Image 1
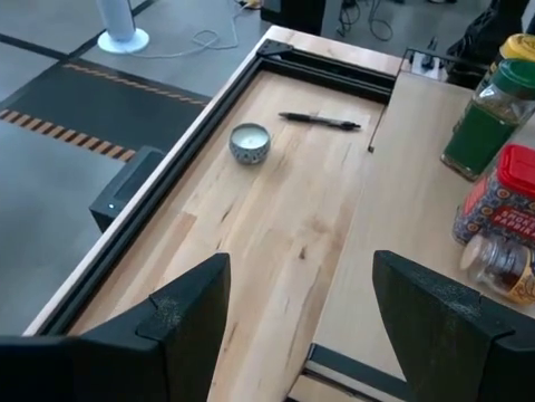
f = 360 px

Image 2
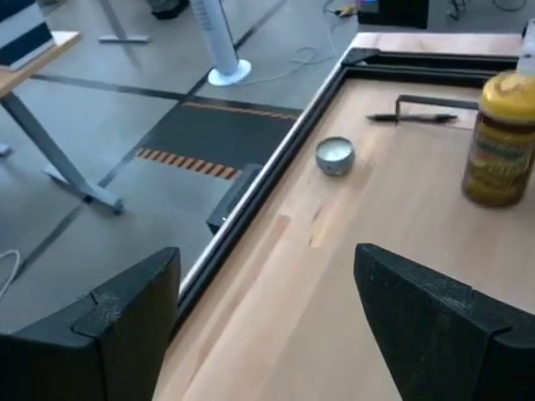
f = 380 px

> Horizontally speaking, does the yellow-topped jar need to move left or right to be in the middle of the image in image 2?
left
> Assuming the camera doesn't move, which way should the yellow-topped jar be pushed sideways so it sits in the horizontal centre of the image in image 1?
left
